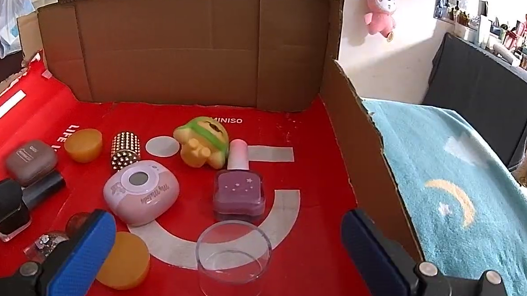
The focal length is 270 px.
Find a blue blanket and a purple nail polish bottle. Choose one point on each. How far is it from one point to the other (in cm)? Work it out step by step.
Blue blanket: pixel (445, 180), depth ≈ 20.6 cm
Purple nail polish bottle: pixel (240, 198), depth ≈ 17.4 cm
Offset across the image ≈ 21.0 cm
Depth offset = 20.6 - 17.4 = 3.2 cm
Distance = √(offset across the image² + depth offset²) = √(21.0² + 3.2²) = 21.2 cm
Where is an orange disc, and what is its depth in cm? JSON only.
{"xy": [126, 267], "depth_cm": 13.0}
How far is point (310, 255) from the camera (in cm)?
15.5
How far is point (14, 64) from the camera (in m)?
0.744
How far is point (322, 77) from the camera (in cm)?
27.0
